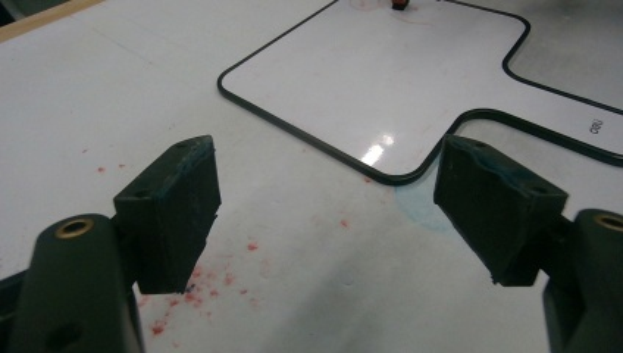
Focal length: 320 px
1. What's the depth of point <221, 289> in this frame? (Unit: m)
0.140 m.
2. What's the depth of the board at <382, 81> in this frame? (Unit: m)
0.219 m.
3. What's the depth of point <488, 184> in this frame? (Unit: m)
0.085 m.
